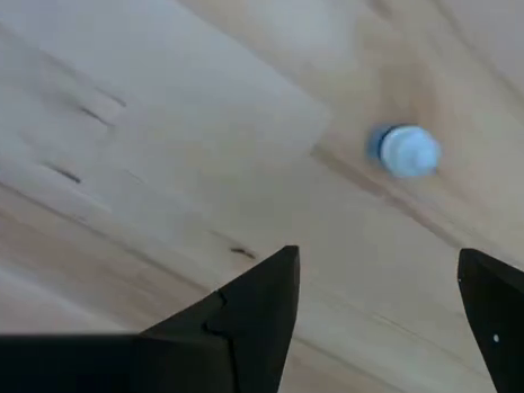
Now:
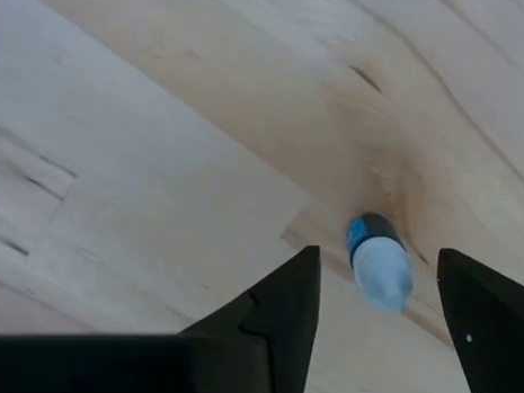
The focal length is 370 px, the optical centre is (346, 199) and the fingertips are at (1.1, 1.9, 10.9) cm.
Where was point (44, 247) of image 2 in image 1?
[96, 174]
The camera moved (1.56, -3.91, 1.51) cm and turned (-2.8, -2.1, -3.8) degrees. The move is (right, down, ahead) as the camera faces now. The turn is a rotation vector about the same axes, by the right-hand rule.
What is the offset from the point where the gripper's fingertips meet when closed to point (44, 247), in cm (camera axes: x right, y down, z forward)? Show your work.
In image 1: (96, 174)
Lens distortion: small
With the camera's turn undone = (96, 174) rotated by (2.8, 2.1, 3.8) degrees = (117, 141)
Disparity in y = 141 - 247 = -106 px
Pixels from centre = 141 - 199 = -58 px
Depth = (focal length · move down - pixels from centre · move ahead) / disparity = (370 · (-3.91) - (-58) · 1.51) / (-106) = (-1446.7 - (-87.58)) / (-106) = -1359.12 / (-106) = 12.8 cm
Right of the camera ≈ -10.6 cm
Down from the camera ≈ 1.7 cm
From the fingertips = (right, down, depth) - fingertips = (-10.6, 1.7, 12.8) - (1.1, 1.9, 10.9) = (-11.7, -0.2, 1.9) cm
Between the fingers? no
